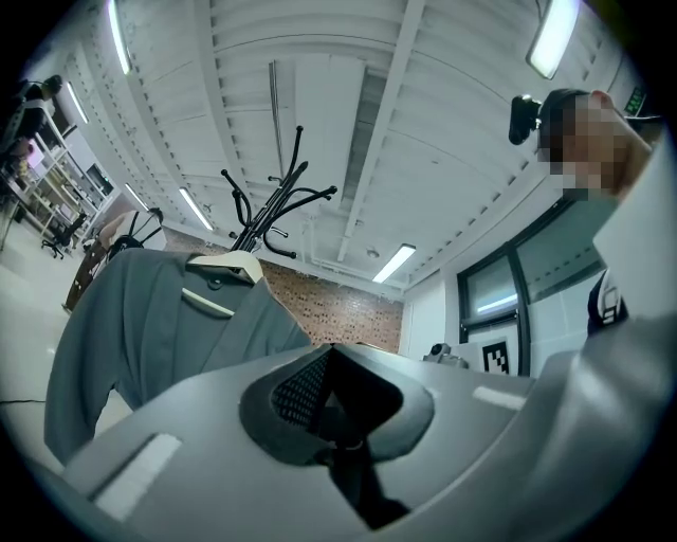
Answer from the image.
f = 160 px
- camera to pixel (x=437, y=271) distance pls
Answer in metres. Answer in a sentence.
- In camera coordinates, pixel (x=437, y=271) has a depth of 2.46 meters.
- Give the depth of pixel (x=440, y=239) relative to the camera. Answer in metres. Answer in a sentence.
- From the look of it, pixel (x=440, y=239) is 2.13 meters from the camera.
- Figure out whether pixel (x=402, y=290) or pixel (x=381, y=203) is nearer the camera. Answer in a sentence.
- In the depth comparison of pixel (x=381, y=203) and pixel (x=402, y=290), the closer one is pixel (x=381, y=203).
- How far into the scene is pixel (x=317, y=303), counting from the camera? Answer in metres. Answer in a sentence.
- The estimated depth of pixel (x=317, y=303) from the camera is 3.19 meters.
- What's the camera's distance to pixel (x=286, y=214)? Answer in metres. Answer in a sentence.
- Along the camera's viewing axis, pixel (x=286, y=214) is 2.62 meters out.
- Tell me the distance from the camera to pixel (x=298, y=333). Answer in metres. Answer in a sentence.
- Pixel (x=298, y=333) appears at a camera distance of 0.35 meters.
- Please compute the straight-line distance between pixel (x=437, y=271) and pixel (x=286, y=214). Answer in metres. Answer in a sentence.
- The 3D distance between pixel (x=437, y=271) and pixel (x=286, y=214) comes to 2.78 meters.
